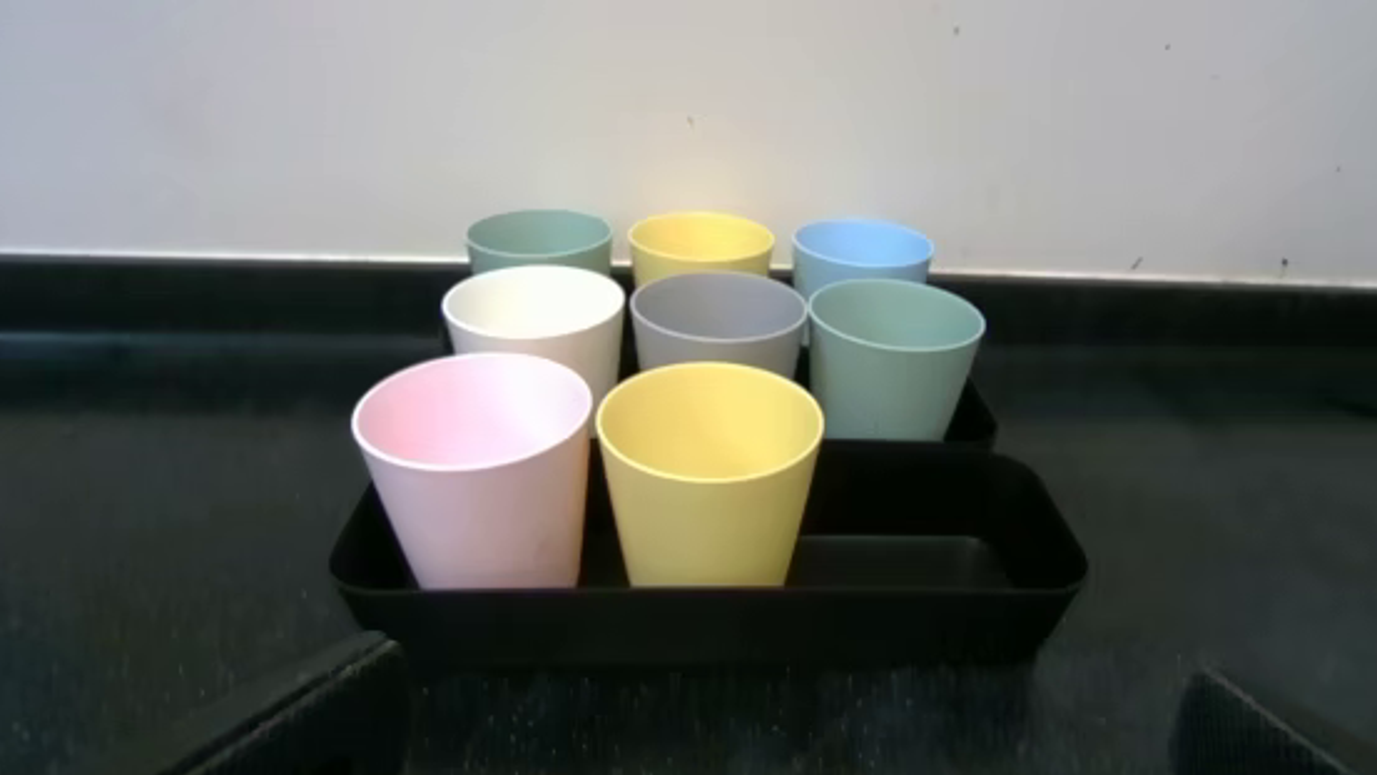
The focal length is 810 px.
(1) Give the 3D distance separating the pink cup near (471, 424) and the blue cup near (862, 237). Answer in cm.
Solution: roughly 24.8 cm
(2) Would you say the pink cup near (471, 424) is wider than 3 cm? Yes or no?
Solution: yes
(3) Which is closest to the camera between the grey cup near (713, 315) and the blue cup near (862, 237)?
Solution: That would be the grey cup.
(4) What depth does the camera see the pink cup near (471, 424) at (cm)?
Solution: Roughly 29.6 cm from the viewpoint.
